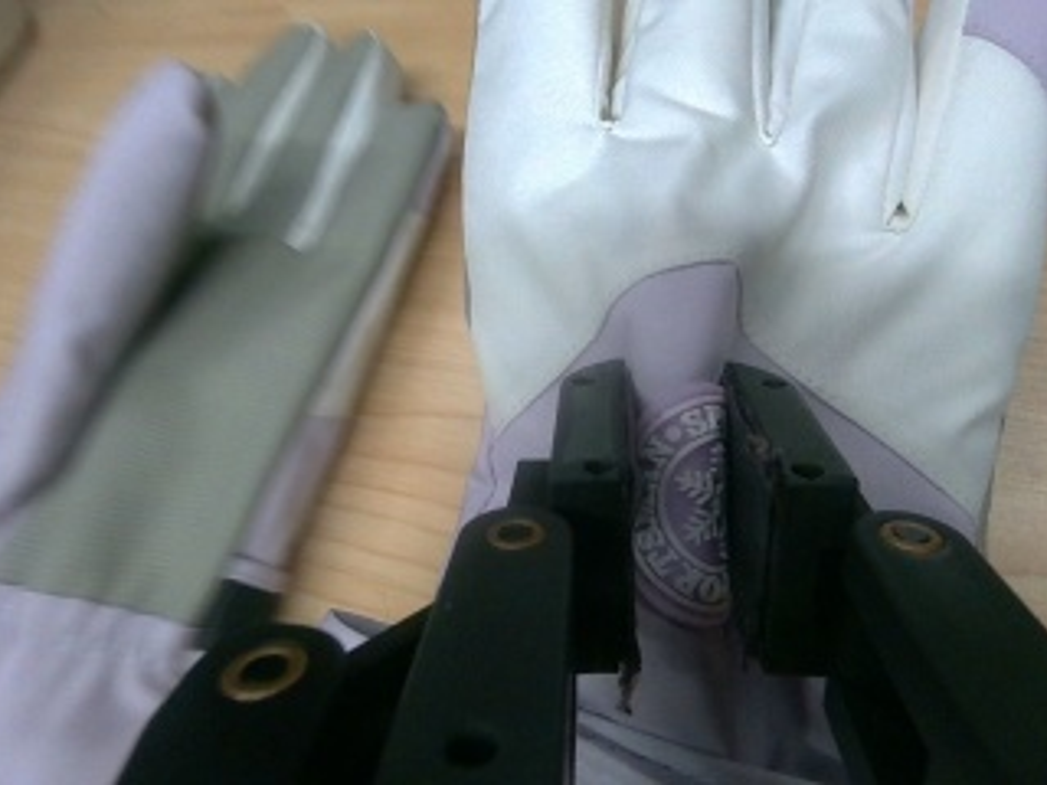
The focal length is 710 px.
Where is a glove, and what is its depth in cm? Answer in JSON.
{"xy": [119, 495], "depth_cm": 16.1}
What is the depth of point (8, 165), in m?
0.27
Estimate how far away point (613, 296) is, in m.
0.12
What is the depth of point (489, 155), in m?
0.13
